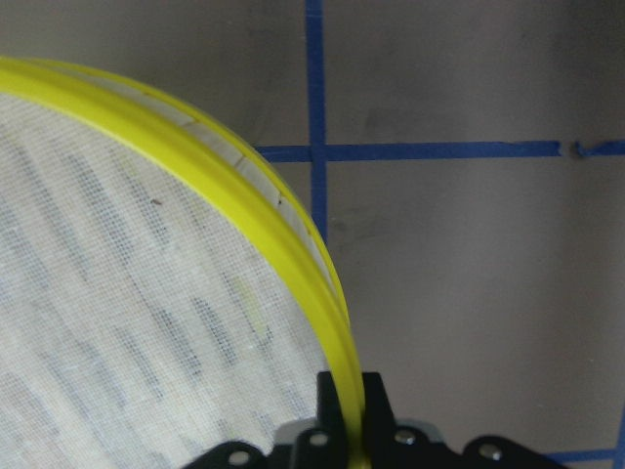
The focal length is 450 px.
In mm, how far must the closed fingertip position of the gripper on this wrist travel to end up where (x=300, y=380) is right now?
18

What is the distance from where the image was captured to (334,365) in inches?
4.95

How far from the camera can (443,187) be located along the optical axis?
11.40 inches

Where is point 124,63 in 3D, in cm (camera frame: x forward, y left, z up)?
(25.7, 10.8, 9.7)

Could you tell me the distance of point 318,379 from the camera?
15.3cm

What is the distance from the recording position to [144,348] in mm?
163

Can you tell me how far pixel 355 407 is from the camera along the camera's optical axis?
129 millimetres

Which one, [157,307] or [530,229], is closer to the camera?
[157,307]

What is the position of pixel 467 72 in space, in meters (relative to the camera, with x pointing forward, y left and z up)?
(0.271, -0.091, 0.096)

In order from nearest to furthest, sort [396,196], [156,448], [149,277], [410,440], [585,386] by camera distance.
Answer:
[410,440] → [149,277] → [156,448] → [396,196] → [585,386]

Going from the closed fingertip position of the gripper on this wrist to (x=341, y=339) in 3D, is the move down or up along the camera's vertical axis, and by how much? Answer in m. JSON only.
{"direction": "up", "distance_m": 0.029}

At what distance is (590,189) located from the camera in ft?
0.97

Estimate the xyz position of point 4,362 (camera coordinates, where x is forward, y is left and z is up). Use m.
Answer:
(0.160, 0.110, -0.045)

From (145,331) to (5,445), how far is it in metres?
0.07

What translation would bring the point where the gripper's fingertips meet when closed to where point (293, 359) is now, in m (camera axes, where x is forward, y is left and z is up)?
(0.002, 0.019, 0.013)

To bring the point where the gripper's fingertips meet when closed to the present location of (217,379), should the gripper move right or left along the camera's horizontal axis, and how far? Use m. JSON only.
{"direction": "left", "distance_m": 0.048}

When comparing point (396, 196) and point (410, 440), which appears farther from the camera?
point (396, 196)

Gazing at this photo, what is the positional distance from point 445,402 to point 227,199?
28.8 cm

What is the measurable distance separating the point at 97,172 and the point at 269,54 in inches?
5.93

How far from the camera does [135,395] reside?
0.17m

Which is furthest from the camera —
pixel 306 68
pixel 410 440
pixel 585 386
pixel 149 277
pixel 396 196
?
pixel 585 386

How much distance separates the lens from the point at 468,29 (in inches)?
10.38

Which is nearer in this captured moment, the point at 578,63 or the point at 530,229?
the point at 578,63

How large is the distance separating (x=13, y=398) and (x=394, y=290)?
21.9 cm

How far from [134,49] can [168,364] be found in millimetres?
183

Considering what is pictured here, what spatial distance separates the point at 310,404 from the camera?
16.6 centimetres

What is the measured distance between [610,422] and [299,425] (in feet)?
1.09
